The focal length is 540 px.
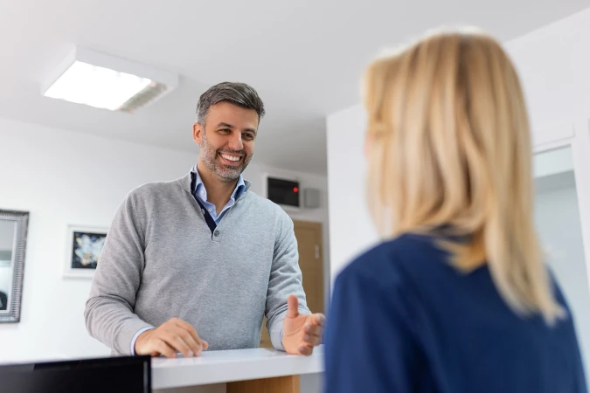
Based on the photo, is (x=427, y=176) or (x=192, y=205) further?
(x=192, y=205)

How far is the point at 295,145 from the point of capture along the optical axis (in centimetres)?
477

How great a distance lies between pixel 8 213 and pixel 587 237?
368 centimetres

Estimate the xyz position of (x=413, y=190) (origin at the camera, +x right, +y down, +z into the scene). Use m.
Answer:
(0.12, -0.01, 0.57)

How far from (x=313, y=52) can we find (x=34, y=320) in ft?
9.08

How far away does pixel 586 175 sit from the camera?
260cm

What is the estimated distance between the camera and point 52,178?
417 centimetres

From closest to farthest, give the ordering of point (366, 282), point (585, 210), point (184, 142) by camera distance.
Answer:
point (366, 282) < point (585, 210) < point (184, 142)

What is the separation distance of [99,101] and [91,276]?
59.2 inches

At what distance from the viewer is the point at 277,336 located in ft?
4.16

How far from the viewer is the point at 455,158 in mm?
556

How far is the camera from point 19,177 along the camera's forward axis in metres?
4.02

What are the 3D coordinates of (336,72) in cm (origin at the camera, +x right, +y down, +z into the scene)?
(25, -75, 329)

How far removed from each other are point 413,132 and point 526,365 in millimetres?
256

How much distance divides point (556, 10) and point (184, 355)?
8.30 ft

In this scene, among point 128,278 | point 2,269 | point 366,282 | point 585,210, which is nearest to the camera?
point 366,282

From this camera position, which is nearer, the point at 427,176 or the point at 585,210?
the point at 427,176

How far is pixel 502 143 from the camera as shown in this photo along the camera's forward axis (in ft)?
1.88

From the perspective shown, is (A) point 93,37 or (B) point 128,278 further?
(A) point 93,37

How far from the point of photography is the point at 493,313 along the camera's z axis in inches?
20.6

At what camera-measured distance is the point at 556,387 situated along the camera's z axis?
56 cm

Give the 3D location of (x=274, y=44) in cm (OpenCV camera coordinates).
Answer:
(-11, -82, 293)

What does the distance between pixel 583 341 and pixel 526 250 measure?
2414mm
